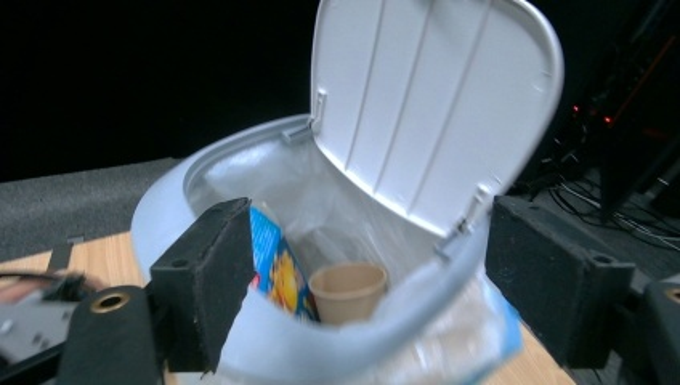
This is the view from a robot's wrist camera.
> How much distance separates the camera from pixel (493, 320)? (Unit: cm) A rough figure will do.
It's 19 centimeters away.
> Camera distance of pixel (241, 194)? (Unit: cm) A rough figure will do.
I'd estimate 28 centimeters.
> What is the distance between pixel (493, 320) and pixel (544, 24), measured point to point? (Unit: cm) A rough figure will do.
approx 15 centimeters
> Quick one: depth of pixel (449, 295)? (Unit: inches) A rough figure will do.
It's about 7 inches away.
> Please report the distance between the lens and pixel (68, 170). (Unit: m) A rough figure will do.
1.35 meters from the camera.
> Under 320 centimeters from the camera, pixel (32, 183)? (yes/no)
yes
